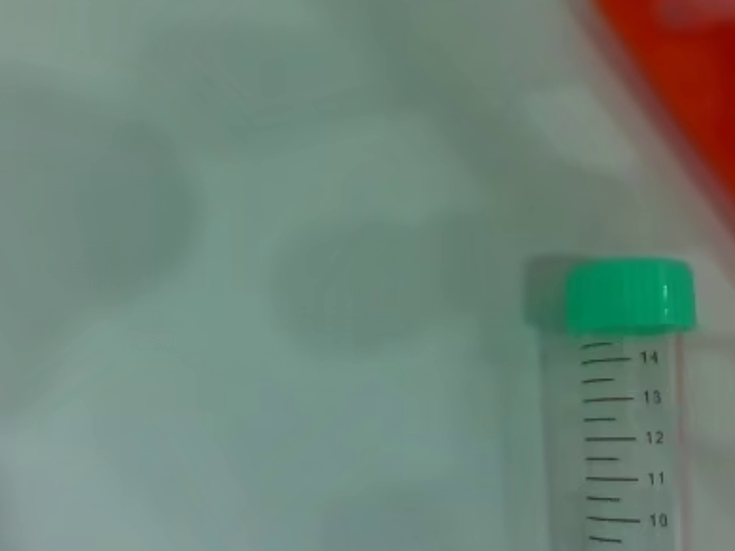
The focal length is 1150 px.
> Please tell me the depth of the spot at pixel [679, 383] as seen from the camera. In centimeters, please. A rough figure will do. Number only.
18
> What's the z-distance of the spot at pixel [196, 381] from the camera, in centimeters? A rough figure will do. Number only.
16
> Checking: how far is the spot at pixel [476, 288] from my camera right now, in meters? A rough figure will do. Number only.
0.18
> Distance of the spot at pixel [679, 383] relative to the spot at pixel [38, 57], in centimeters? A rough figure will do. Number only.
11
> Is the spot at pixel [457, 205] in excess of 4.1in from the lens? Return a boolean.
true
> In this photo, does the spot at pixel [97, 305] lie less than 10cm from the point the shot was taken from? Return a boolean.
false
